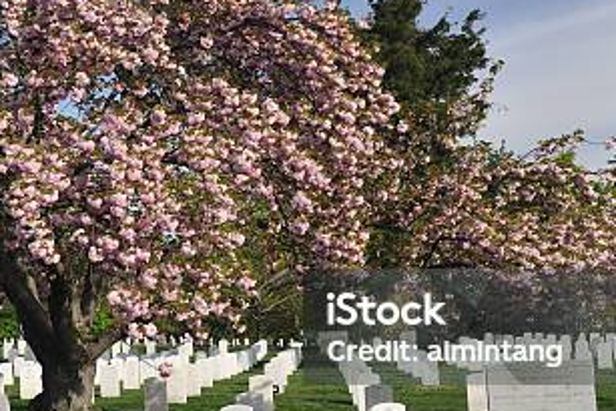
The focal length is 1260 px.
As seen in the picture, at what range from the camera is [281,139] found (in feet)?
64.4

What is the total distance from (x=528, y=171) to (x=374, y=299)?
328 inches

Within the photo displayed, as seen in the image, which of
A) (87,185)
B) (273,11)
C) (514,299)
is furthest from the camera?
(514,299)

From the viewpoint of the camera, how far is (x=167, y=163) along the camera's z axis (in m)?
18.9

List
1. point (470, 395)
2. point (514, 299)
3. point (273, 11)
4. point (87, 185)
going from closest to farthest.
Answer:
point (87, 185) < point (273, 11) < point (470, 395) < point (514, 299)

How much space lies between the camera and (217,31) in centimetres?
2169

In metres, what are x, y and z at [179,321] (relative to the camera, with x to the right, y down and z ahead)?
(-1.95, 1.77, 19.02)

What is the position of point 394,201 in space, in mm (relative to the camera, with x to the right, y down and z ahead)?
(1593, -76, 23637)

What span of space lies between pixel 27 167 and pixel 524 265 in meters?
10.2

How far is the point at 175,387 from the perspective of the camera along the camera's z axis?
105 ft

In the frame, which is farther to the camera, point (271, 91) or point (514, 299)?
point (514, 299)

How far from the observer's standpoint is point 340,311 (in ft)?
132

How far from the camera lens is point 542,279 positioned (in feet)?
80.7

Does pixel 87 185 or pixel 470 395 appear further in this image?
pixel 470 395

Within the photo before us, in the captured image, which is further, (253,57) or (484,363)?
(484,363)

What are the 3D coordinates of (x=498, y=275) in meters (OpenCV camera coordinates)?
(3.71, 1.37, 25.10)

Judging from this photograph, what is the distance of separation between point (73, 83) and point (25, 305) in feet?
17.4

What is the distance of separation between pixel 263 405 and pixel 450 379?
15522 millimetres

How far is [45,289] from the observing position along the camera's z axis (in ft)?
77.1

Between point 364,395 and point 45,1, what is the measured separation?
11254 mm

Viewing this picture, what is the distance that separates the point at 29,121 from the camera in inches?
705

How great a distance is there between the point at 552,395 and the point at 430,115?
24.7ft

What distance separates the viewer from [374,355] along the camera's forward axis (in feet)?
138
